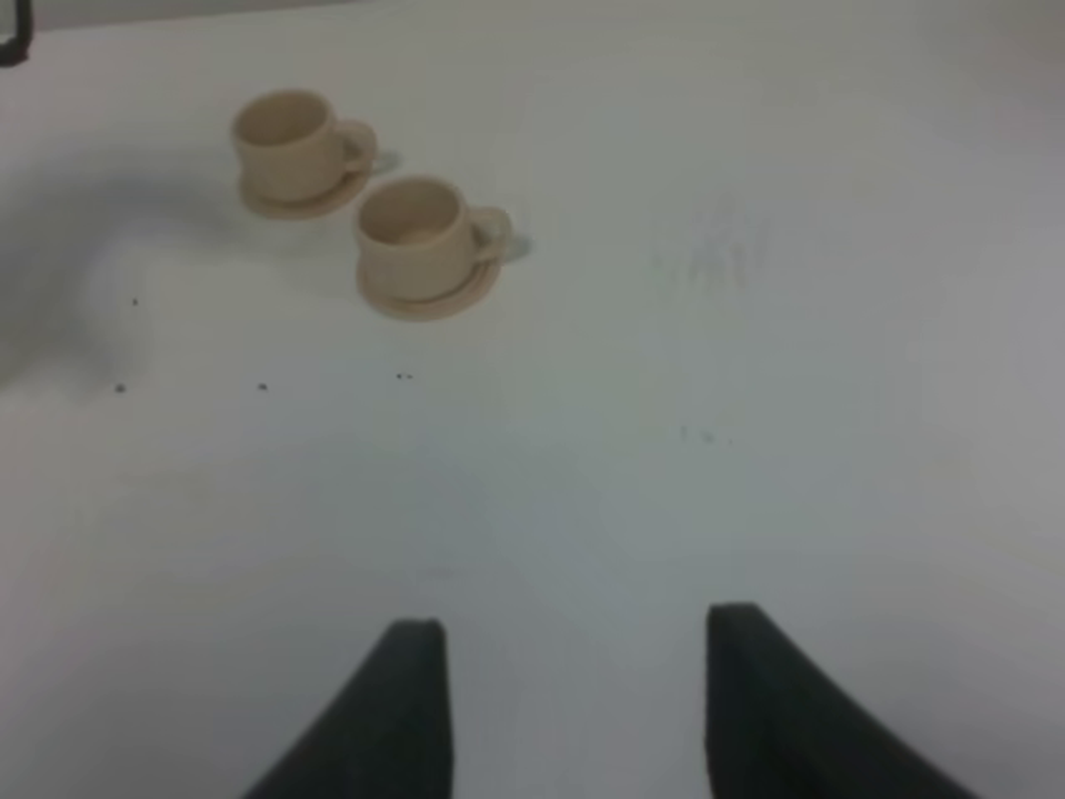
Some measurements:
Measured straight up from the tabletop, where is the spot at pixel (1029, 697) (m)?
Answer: ~0.000 m
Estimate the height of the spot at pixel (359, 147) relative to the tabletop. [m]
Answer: ~0.015 m
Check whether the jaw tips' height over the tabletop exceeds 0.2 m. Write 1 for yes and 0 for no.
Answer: 1
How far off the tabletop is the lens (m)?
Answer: ~0.349 m
